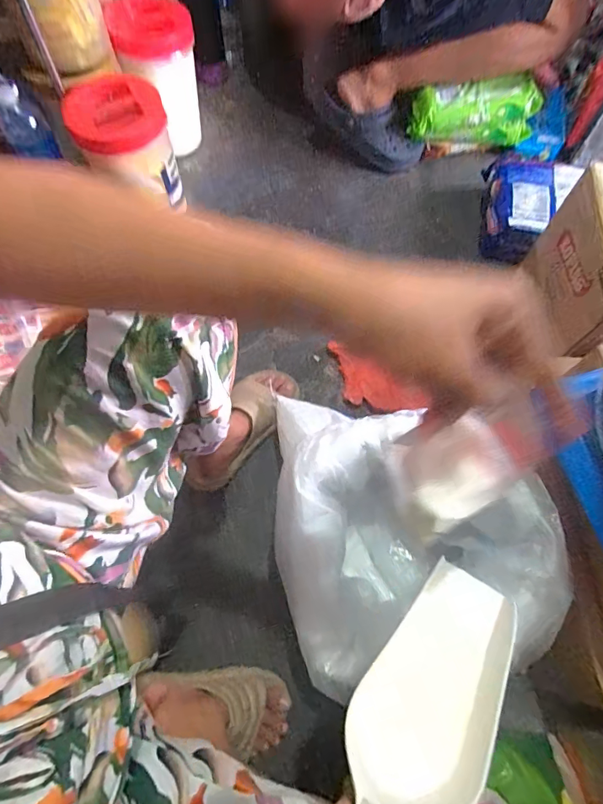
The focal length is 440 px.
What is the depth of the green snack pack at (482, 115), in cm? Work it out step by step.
Opposite edges: (406, 122), (543, 103)
True span ~ 28.7 cm
Apparent span = sqrt((543 - 406)**2 + (122 - 103)**2) = 138 px
Distance from the camera = focal length * true span / apparent span = 440 * 28.7 / 138 = 91.5 cm
